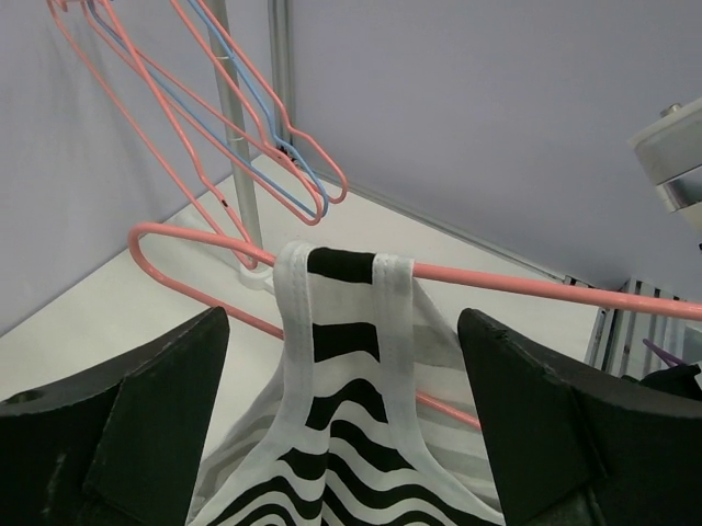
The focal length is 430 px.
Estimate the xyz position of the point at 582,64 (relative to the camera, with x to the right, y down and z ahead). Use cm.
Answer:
(31.4, -27.7, 57.7)

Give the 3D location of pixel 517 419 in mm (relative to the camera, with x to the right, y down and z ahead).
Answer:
(40, 37, 102)

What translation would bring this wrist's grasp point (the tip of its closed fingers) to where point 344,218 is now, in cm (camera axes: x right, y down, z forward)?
(-1.2, -10.9, 64.5)

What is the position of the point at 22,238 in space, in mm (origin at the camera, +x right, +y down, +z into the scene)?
(-429, -37, 549)

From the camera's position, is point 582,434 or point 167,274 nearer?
point 582,434

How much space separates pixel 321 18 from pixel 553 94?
0.408 metres

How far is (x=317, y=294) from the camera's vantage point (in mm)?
135

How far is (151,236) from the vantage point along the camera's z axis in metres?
0.730

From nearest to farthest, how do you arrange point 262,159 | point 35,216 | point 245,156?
point 245,156
point 35,216
point 262,159

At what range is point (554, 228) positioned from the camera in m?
0.751

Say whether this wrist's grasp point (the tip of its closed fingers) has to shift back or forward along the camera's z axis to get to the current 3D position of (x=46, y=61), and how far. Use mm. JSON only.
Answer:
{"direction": "forward", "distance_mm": 333}

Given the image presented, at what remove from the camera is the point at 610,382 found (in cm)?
8.4

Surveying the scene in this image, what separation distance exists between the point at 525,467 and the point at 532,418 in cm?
1.3

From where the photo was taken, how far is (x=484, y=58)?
2.098ft

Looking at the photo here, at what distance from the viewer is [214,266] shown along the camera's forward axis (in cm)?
69.2

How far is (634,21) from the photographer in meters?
0.521

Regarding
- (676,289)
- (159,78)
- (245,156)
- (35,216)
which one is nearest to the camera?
(245,156)

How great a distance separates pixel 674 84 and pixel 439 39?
323 millimetres

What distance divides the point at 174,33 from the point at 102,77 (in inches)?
5.24

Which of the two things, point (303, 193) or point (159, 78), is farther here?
point (303, 193)

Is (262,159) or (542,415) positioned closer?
(542,415)

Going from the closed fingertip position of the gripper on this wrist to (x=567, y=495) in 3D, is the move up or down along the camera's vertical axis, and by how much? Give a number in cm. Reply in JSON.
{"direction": "down", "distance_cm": 2.4}

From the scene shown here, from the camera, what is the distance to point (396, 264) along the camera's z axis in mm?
123

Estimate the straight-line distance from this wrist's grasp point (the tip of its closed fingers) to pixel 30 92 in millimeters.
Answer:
541

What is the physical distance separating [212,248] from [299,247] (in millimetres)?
617

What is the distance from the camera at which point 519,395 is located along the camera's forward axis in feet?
0.333

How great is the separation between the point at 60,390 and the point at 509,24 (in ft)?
2.261
